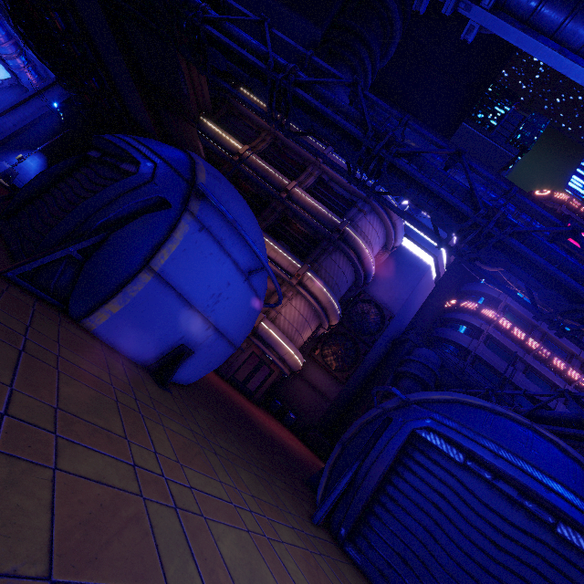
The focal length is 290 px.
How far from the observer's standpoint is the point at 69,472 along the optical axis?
2.37m

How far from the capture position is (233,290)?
7340mm

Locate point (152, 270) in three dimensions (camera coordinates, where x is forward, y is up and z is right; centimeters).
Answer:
(602, 44, -287)

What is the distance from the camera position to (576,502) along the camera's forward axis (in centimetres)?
543

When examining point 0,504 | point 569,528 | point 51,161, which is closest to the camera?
point 0,504

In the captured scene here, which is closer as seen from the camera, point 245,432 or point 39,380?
point 39,380

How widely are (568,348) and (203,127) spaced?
144 ft

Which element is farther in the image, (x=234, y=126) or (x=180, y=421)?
(x=234, y=126)

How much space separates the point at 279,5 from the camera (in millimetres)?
23312

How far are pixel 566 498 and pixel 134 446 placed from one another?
7.52 m

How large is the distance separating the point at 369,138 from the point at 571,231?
8.14m

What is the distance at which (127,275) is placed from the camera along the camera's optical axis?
19.3ft

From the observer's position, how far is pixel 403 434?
23.3 feet

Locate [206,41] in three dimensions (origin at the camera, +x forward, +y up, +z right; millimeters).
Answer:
(13133, 11265, -3837)

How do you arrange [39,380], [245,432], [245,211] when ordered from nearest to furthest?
[39,380], [245,211], [245,432]

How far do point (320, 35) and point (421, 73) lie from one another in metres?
35.8

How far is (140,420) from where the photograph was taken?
4195 millimetres

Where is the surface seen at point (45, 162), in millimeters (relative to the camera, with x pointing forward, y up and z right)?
(21328, 9431, -18029)

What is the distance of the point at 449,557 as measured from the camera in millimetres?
5836

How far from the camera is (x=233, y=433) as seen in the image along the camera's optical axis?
25.7 feet

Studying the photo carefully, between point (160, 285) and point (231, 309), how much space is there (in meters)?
1.91

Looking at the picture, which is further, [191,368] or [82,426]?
[191,368]

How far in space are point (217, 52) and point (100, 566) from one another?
17.0 meters
